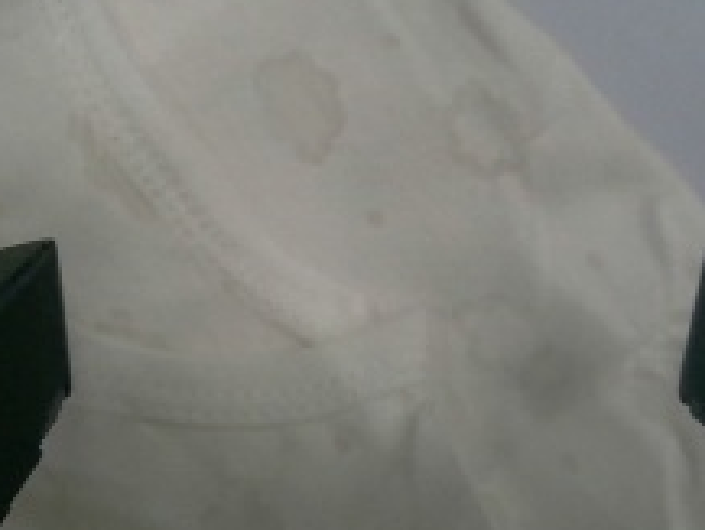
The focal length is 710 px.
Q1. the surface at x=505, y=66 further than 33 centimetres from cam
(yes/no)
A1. No

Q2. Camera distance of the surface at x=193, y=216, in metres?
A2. Looks like 0.125 metres.

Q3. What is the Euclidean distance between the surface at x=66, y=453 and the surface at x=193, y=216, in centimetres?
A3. I'd say 4.5 centimetres.

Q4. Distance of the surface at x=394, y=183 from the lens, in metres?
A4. Approximately 0.131 metres.

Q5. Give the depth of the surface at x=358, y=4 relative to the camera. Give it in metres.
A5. Estimated at 0.135 metres.

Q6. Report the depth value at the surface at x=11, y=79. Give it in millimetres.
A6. Somewhere near 122 millimetres.

